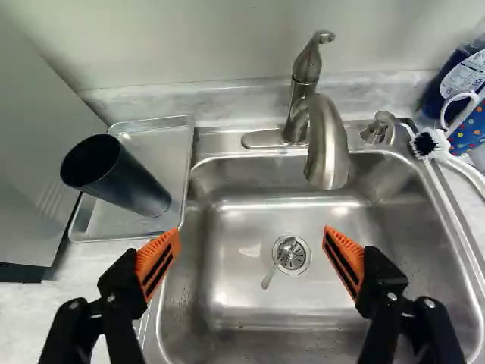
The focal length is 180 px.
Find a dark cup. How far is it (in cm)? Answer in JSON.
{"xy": [98, 167], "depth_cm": 29.4}
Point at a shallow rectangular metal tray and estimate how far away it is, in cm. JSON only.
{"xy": [159, 142], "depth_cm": 48.4}
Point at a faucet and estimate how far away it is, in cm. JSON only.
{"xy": [327, 166], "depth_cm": 20.0}
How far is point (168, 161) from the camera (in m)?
0.45
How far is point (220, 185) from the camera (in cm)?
53.8
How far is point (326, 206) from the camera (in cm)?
59.5
